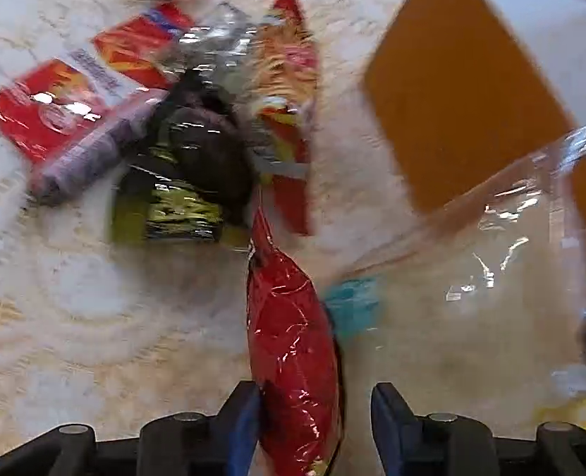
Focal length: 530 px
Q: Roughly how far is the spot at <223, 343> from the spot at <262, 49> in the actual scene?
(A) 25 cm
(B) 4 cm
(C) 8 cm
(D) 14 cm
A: (D)
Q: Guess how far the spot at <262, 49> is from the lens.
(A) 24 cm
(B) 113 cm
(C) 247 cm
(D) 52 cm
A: (A)
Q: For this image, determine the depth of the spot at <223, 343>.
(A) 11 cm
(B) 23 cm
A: (B)
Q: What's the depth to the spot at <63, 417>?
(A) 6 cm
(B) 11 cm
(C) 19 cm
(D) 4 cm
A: (C)
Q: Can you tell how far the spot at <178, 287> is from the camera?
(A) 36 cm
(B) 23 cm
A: (B)
